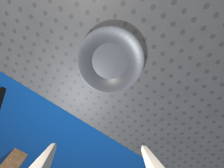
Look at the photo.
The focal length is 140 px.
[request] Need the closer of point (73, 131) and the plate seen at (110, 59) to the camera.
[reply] The plate seen at (110, 59).
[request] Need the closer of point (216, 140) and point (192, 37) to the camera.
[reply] Point (192, 37).
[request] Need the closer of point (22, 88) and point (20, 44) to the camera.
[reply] Point (20, 44).
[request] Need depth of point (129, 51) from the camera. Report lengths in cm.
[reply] 31.9 cm.
